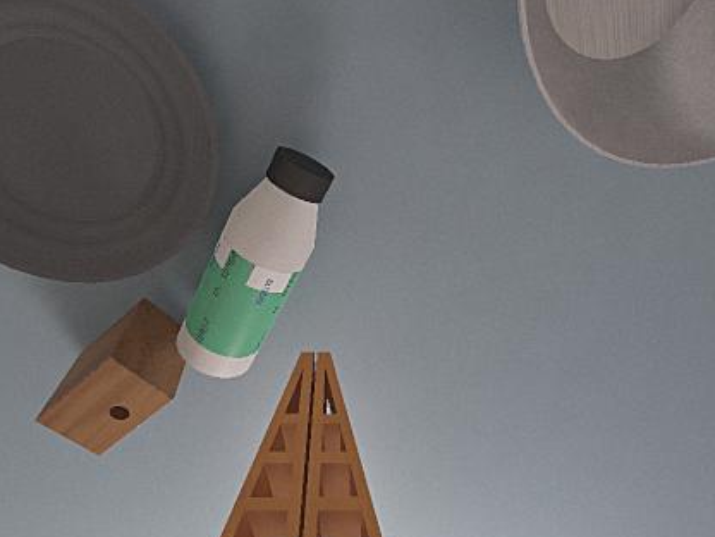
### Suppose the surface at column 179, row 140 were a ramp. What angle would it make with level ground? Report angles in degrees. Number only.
29

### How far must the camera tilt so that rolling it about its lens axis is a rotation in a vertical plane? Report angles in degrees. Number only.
61

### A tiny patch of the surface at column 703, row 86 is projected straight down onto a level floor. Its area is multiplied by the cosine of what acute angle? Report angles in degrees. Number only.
57

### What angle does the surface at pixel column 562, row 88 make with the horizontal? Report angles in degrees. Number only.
58

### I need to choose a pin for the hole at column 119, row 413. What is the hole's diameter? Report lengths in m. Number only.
0.010

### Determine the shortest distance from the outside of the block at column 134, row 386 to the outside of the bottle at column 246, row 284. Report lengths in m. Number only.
0.009

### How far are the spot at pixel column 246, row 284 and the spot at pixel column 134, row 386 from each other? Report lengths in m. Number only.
0.079

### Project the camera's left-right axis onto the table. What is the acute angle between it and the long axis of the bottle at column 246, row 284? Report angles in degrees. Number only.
61

